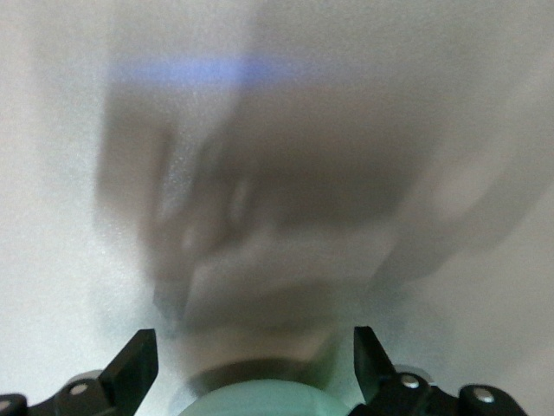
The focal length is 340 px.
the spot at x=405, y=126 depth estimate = 4.2 inches
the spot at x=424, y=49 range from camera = 3.7 inches
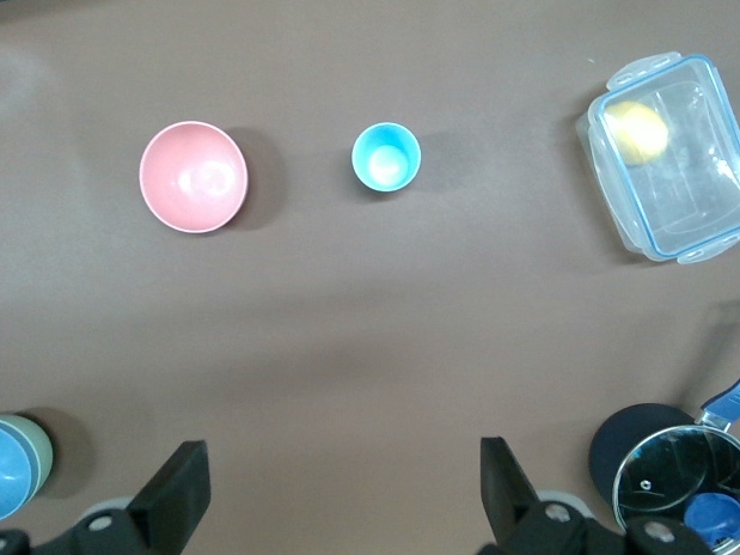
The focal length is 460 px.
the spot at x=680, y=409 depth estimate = 23.8 inches
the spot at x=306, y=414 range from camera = 25.4 inches
